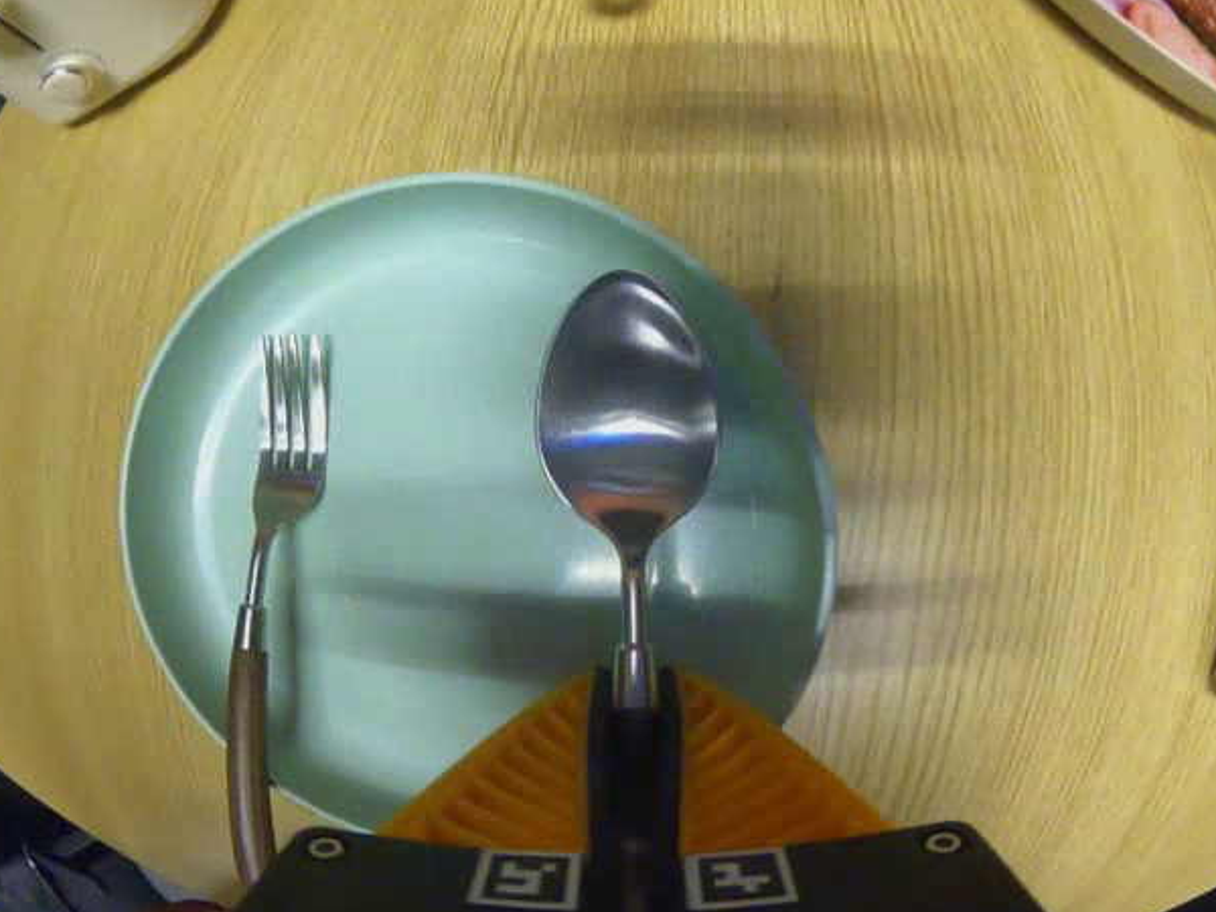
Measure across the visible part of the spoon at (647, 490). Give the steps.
Real size ≈ 3.2 cm
Edge pixels: (556, 490), (704, 490)
Apparent size = 704 - 556 = 148 px
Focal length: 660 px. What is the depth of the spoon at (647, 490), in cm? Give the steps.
Distance from the camera = focal length * real size / apparent size = 660 * 3.2 / 148 = 14.3 cm
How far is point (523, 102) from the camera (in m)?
0.21
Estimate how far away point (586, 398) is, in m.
0.14
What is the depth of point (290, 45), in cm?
23.7
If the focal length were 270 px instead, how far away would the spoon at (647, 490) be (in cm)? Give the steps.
Distance from the camera = focal length * real size / apparent size = 270 * 3.2 / 148 = 5.8 cm
